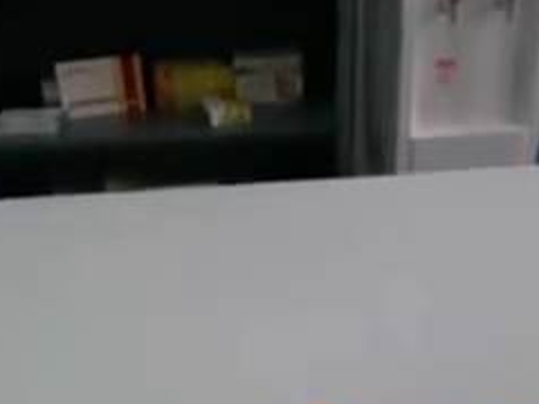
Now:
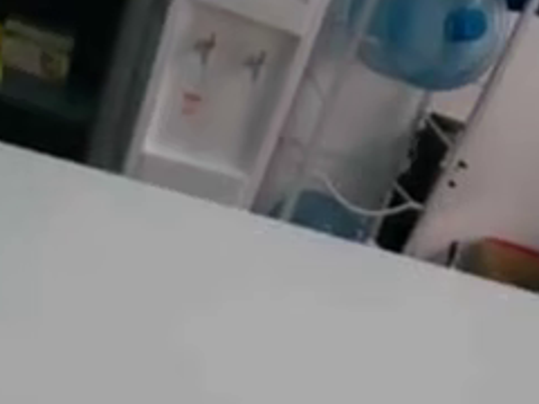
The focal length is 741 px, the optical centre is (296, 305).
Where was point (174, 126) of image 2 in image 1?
[433, 101]
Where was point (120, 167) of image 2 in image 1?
[381, 165]
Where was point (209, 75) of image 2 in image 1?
[460, 32]
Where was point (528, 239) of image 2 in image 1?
out of view
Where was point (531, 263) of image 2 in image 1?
out of view
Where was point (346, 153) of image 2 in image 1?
out of view
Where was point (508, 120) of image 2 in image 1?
out of view
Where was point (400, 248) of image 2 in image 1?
out of view
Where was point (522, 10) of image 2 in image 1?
out of view
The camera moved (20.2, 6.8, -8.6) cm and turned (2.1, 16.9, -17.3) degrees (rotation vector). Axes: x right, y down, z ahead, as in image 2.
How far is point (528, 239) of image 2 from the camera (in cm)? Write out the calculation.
In image 1: out of view, so can't triangulate
Estimated depth ≈ 238.8 cm
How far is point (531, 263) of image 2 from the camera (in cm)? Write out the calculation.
In image 1: out of view, so can't triangulate
Estimated depth ≈ 235.7 cm
